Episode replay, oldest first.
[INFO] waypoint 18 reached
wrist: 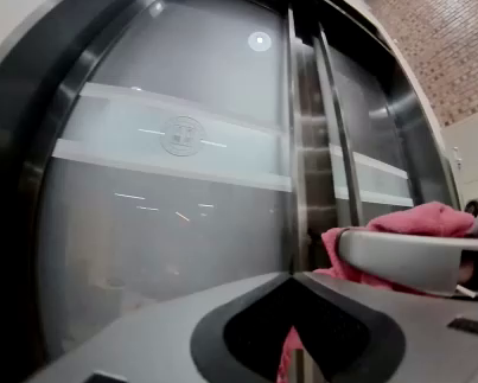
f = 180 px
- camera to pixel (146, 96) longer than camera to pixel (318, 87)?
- no
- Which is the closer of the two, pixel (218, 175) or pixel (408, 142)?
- pixel (218, 175)
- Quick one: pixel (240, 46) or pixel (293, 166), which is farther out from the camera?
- pixel (240, 46)
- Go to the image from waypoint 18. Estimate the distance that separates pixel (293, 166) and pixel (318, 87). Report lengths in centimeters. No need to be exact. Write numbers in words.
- forty-five centimetres
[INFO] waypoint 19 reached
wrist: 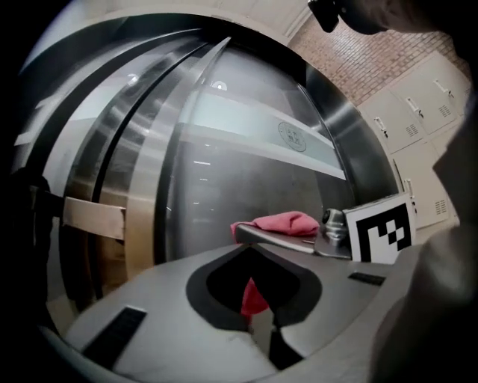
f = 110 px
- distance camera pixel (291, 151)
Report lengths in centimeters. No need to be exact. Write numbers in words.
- thirty-one centimetres
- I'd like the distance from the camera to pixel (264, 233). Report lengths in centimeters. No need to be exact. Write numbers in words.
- twelve centimetres
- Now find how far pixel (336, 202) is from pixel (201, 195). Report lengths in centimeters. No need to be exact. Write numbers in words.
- forty-five centimetres
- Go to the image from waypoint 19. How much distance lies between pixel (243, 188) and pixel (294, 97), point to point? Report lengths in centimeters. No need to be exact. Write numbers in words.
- sixty-eight centimetres
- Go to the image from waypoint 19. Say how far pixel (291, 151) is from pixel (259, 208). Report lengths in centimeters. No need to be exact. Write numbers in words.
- twenty-one centimetres
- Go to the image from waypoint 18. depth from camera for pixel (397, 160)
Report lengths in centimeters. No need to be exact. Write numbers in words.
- seventy-five centimetres
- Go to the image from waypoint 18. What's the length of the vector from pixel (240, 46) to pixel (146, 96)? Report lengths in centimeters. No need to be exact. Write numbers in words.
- forty-five centimetres
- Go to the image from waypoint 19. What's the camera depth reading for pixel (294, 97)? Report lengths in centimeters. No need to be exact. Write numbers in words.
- fifty-one centimetres
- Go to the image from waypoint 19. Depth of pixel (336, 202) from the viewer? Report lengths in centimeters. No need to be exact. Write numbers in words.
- thirty-four centimetres
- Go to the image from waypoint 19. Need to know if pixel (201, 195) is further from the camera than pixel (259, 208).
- no
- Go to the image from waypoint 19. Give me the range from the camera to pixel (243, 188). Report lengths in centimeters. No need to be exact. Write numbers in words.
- twenty-one centimetres
